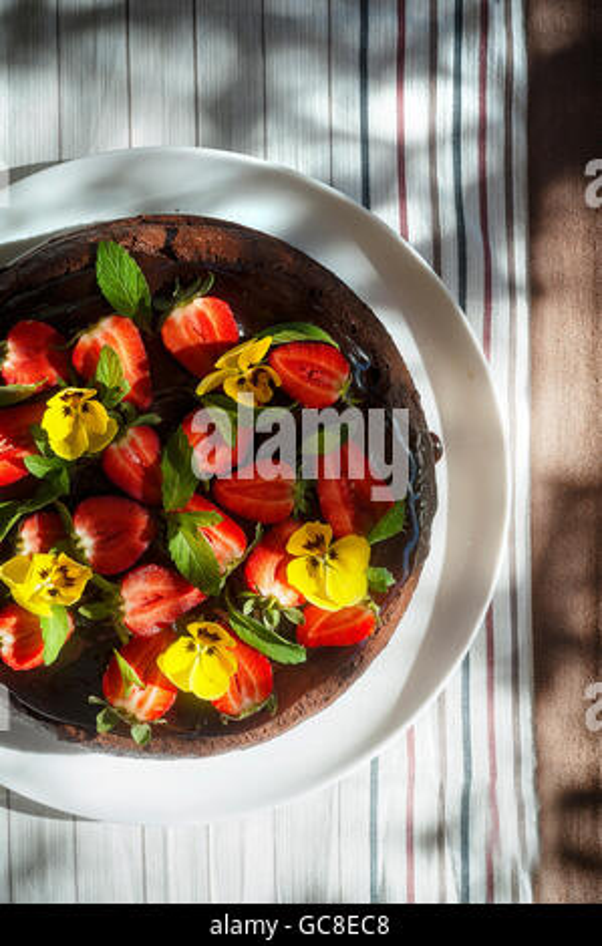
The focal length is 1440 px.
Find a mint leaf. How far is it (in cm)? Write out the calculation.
Position in the image: (123, 282)
Endpoints: (101, 242), (145, 327)
Span in pixels = √((145 - 101)² + (327 - 242)²) = 96 px
Physical span ≈ 3.9 cm
Distance = focal length · physical span / span in pixels = 1440 · 3.9 / 96 = 58.5 cm
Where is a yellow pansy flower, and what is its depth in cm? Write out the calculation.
Position in the image: (329, 566)
Endpoints: (292, 534), (365, 596)
Span in pixels = √((365 - 292)² + (596 - 534)²) = 96 px
Physical span ≈ 3.8 cm
Distance = focal length · physical span / span in pixels = 1440 · 3.8 / 96 = 57.0 cm
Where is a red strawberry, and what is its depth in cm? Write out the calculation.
Position in the image: (349, 492)
Endpoints: (343, 445), (359, 534)
Span in pixels = √((359 - 343)² + (534 - 445)²) = 90 px
Physical span ≈ 3.7 cm
Distance = focal length · physical span / span in pixels = 1440 · 3.7 / 90 = 59.2 cm
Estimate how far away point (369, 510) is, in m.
0.598
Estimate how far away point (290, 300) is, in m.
0.606
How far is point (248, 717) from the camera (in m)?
0.617
